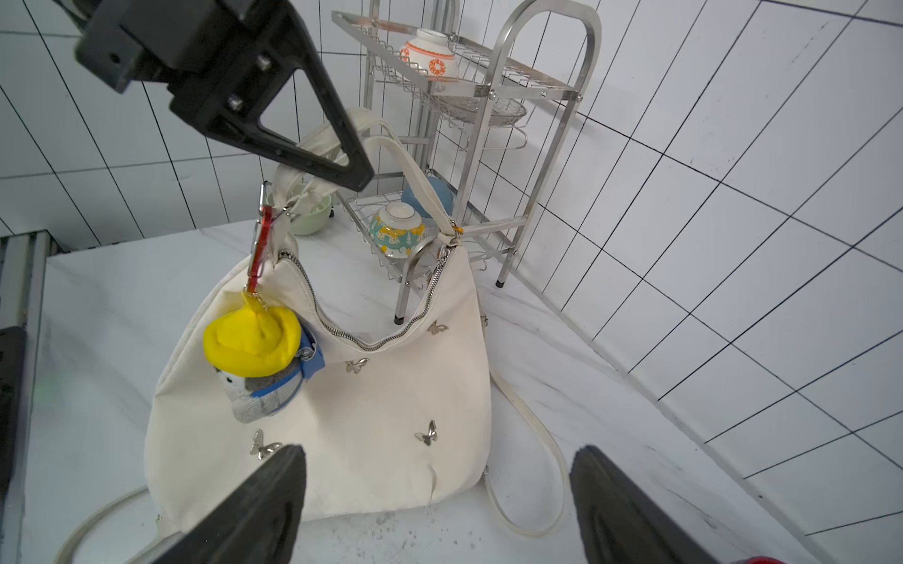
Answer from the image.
(1) The distance from the gripper fingertips to the silver clip @ (431, 435) is what?
Solution: I estimate 0.292 m.
